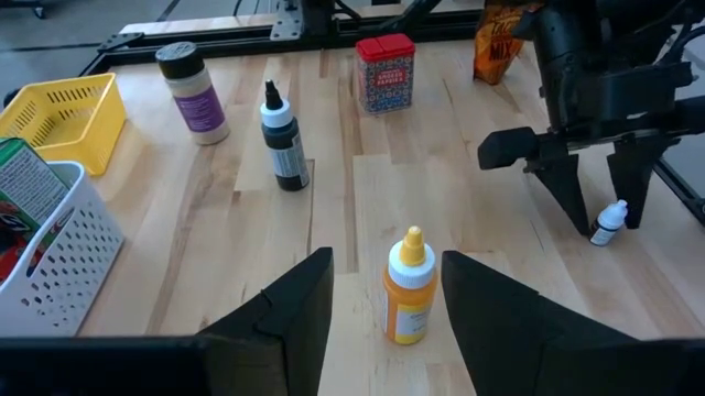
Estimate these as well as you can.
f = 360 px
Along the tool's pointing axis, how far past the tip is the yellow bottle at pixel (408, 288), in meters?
About 0.083m.
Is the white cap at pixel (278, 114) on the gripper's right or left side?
Left.
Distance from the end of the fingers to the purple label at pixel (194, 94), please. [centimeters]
About 36.9cm.
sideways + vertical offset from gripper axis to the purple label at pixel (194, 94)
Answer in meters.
0.190m left and 0.033m up.
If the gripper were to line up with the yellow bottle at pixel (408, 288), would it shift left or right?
Right.
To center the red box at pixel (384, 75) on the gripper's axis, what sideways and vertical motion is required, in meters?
0.025m right and 0.052m up.
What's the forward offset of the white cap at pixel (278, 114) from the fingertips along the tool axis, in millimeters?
About 229mm.
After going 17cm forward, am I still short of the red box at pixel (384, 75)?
Yes.
